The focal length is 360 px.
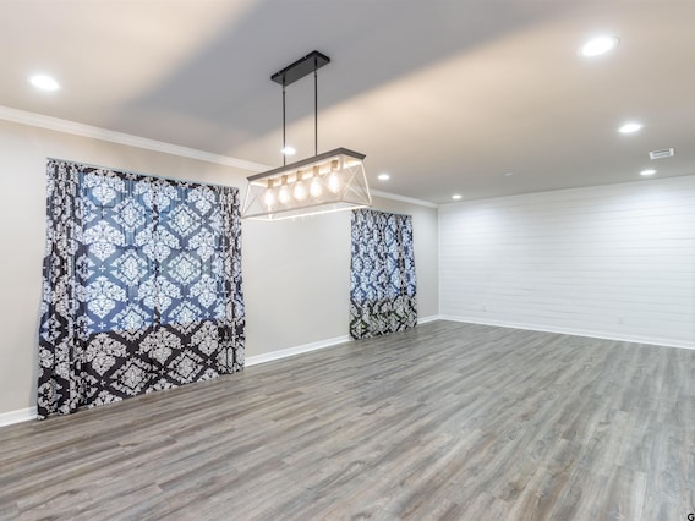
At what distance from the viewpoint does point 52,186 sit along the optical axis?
3.42 metres

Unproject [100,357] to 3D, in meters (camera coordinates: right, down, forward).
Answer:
(-2.56, 1.01, 3.65)

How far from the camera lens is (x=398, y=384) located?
4.29 m

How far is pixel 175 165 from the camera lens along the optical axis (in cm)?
430

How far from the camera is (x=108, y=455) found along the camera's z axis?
2690mm

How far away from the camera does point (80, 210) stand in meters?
3.55

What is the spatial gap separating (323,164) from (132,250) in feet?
8.78

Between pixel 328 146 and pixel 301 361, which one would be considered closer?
pixel 328 146

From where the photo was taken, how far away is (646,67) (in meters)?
2.64

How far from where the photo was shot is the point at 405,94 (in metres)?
3.00

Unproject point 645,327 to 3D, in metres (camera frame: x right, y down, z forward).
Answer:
(5.16, 1.16, 6.41)

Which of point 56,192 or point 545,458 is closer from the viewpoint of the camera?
point 545,458

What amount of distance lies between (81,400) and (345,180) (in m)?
3.45

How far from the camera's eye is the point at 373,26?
213 cm

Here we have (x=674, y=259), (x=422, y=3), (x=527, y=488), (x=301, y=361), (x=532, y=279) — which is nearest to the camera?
(x=422, y=3)

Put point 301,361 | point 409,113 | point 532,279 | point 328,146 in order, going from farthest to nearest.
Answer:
point 532,279
point 301,361
point 328,146
point 409,113

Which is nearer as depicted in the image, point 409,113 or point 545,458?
point 545,458

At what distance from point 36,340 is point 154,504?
2260 mm

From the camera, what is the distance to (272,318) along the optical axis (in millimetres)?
5284

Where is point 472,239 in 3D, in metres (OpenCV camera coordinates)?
(2.90, -0.50, 8.46)

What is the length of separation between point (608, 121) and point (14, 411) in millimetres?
6297

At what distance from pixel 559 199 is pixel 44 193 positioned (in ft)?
26.7

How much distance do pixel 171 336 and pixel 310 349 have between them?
2266mm
